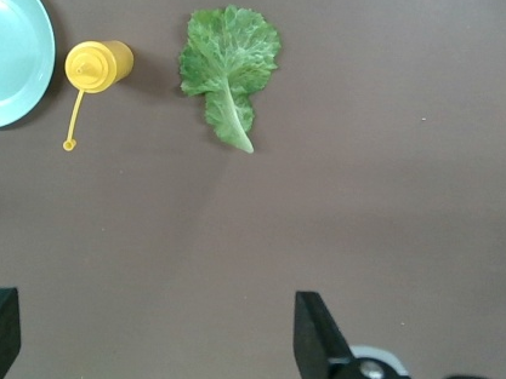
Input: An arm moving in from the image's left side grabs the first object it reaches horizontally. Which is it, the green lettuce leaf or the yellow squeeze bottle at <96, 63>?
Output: the yellow squeeze bottle
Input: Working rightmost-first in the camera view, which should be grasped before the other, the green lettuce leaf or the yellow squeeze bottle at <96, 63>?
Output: the green lettuce leaf
